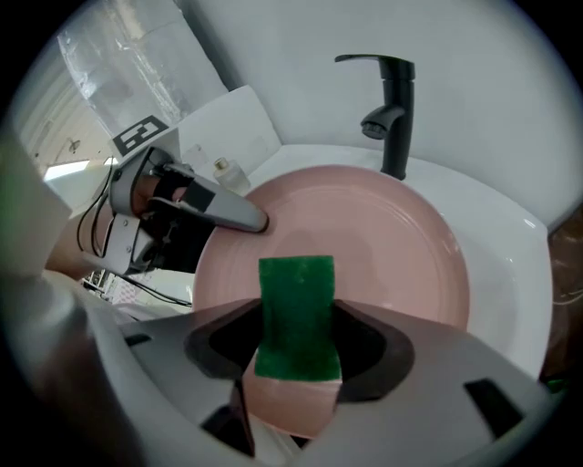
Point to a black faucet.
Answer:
(389,105)

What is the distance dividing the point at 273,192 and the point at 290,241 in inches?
2.29

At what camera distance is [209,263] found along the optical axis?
12.0 centimetres

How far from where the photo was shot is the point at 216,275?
0.121 meters

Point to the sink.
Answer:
(516, 264)

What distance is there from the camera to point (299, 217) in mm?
151

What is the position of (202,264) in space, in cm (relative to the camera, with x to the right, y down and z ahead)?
(-8.8, 3.1, 11.5)

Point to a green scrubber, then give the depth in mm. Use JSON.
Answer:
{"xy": [297, 306], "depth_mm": 94}

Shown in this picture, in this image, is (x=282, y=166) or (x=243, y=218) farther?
(x=282, y=166)

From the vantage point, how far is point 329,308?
91mm

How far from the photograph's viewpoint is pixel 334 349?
8.2 centimetres

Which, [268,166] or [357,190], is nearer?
[357,190]

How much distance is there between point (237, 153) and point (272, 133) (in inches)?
5.48

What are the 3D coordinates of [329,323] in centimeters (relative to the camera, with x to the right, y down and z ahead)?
(2.5, 6.6, 8.8)

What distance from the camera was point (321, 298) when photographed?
0.310 feet

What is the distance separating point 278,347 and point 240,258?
0.290 ft

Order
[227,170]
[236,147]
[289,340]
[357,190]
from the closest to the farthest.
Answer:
[289,340] → [357,190] → [227,170] → [236,147]

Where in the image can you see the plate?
[383,237]

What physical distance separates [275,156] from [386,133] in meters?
0.361

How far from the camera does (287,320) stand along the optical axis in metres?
0.091

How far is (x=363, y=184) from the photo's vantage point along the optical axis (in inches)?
5.81
